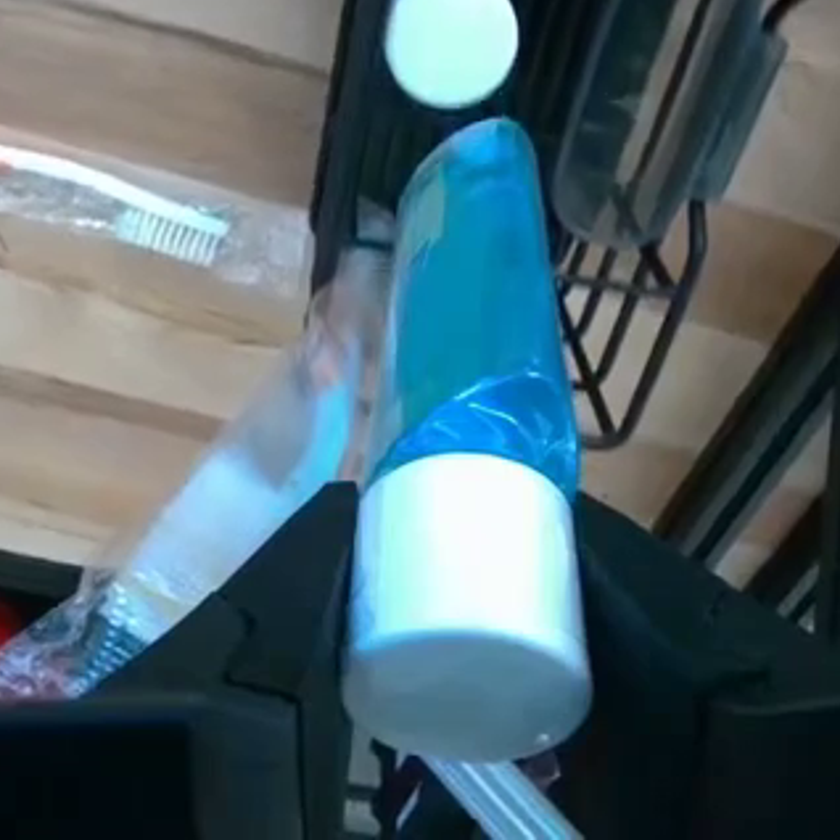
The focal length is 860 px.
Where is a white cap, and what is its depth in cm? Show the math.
Location: (468, 659)
Edges: (467, 455), (467, 759)
Apparent size = 759 − 455 = 304 px
Physical size ≈ 2.8 cm
Distance from the camera = focal length × physical size / apparent size = 860 × 2.8 / 304 = 7.9 cm
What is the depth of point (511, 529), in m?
0.079
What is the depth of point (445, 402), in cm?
9.4
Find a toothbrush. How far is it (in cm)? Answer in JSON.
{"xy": [162, 228], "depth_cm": 26.9}
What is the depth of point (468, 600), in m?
0.073
